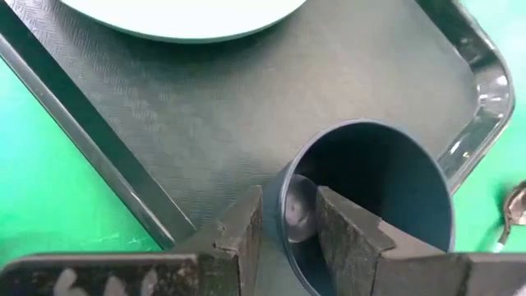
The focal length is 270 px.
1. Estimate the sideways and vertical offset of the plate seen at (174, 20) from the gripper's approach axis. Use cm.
7.9 centimetres left and 7.9 centimetres up
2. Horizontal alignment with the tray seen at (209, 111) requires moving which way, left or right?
Left
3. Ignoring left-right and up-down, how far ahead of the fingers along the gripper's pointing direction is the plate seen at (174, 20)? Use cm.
Approximately 12.3 centimetres
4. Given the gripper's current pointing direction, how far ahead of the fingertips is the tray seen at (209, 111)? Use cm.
Approximately 12.3 centimetres
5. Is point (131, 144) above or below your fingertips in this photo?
Above
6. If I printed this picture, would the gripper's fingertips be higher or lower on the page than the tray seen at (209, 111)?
Lower
